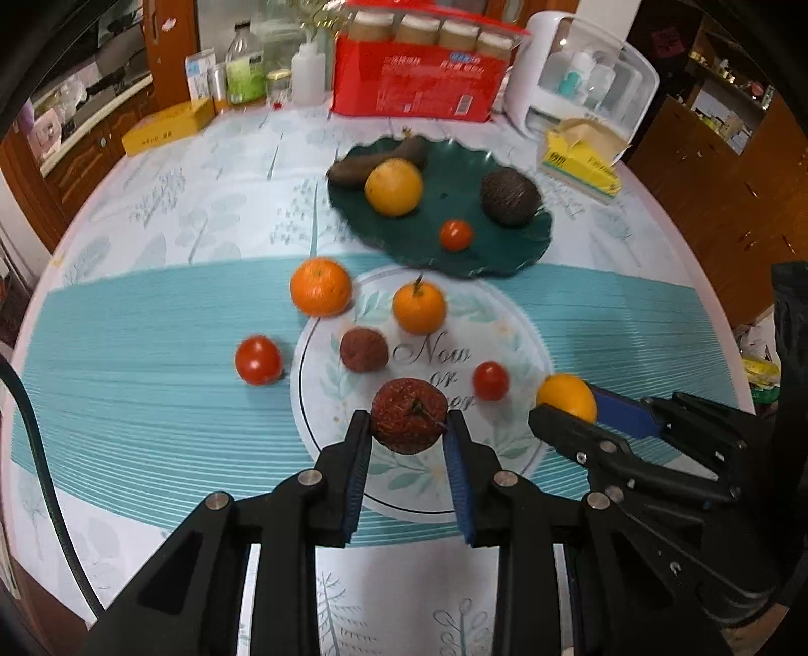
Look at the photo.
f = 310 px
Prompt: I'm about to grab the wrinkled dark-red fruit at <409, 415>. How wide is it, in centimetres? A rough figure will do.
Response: 3 centimetres or so.

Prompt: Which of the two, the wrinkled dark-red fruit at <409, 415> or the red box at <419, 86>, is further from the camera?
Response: It would be the red box.

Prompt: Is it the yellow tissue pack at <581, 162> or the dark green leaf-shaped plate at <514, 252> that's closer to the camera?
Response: Closer: the dark green leaf-shaped plate

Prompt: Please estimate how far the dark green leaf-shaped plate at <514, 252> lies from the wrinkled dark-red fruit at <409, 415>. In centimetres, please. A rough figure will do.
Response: Around 23 centimetres, point to point.

